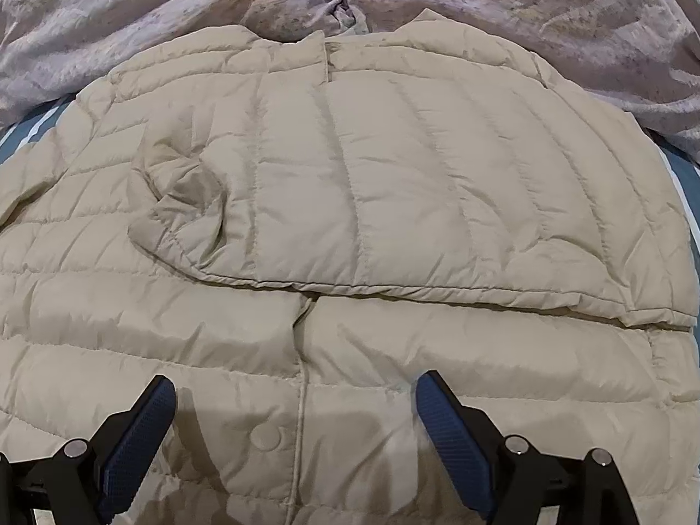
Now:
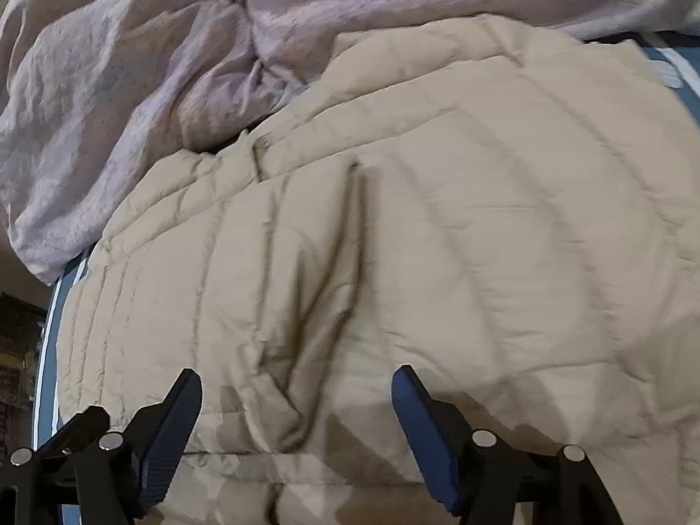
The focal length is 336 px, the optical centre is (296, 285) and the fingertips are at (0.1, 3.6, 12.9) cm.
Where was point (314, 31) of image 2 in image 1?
out of view
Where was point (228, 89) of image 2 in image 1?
[308, 2]
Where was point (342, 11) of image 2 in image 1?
out of view
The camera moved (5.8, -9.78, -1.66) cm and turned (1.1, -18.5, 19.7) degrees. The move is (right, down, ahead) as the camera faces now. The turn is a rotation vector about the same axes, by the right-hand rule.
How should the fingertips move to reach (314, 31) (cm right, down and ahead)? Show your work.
Same point in image 1: out of view, so can't triangulate
Depth by eye ≈ 21.1 cm
Right of the camera ≈ 1.4 cm
Down from the camera ≈ -20.1 cm
From the fingertips = (right, down, depth) - fingertips = (1.4, -20.1, 21.1) - (0.1, 3.6, 12.9) = (1.3, -23.7, 8.2) cm
Is that point where the fingertips would close? no
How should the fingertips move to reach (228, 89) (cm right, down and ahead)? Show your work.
Same point in image 1: (308, 2)
Lens distortion: too large to triangulate
Depth by eye ≈ 26.9 cm
Right of the camera ≈ -6.3 cm
Down from the camera ≈ -18.1 cm
From the fingertips = (right, down, depth) - fingertips = (-6.3, -18.1, 26.9) - (0.1, 3.6, 12.9) = (-6.4, -21.7, 14.0) cm
Is that point where the fingertips would close? no
